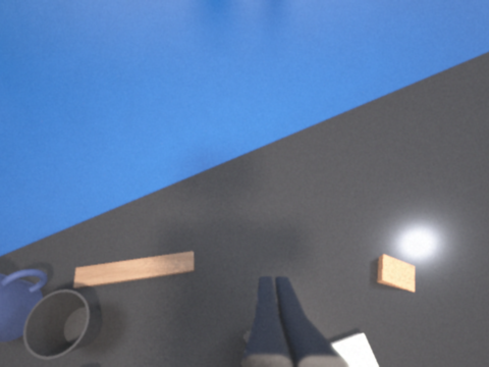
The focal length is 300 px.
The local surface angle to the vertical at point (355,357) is 90°.
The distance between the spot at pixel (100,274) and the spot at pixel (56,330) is 9.6 centimetres.
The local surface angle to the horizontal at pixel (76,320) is 0°.
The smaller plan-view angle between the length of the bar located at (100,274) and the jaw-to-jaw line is 10°.
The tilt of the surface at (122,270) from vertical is 90°.
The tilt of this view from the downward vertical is 28°.
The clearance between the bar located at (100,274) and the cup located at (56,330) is 2.7 centimetres.
